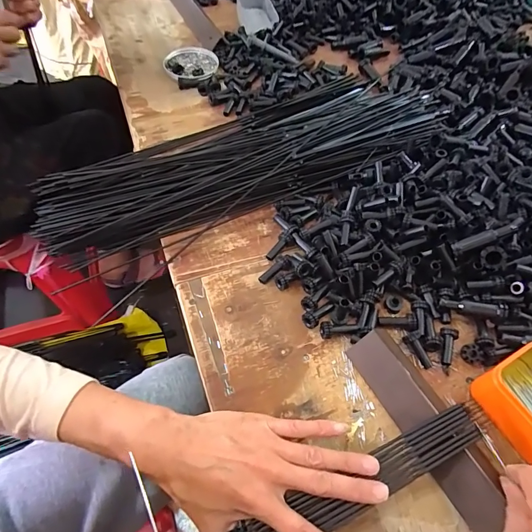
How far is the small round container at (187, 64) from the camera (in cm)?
65.7
